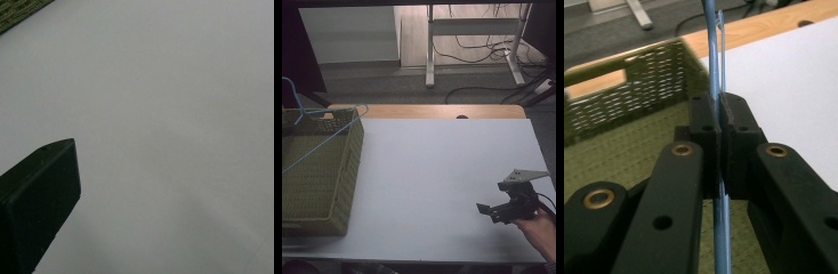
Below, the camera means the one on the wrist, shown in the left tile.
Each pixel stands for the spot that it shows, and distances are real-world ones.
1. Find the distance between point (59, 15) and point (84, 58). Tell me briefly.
Point (59, 15) and point (84, 58) sit about 10.9 centimetres from each other.
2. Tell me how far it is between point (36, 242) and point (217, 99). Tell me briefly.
From point (36, 242) to point (217, 99) it is 18.9 centimetres.
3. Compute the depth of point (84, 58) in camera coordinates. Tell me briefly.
The camera depth at point (84, 58) is 30.0 centimetres.
